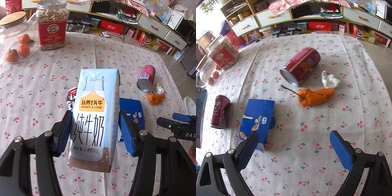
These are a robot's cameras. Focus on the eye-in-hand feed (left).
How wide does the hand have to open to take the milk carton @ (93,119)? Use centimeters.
Looks like 4.7 cm.
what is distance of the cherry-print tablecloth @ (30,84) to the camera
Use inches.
Approximately 8.8 in.
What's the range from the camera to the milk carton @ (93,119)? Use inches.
Somewhere near 4.0 in.
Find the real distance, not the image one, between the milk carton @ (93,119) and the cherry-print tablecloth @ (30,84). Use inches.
Around 7.9 in.
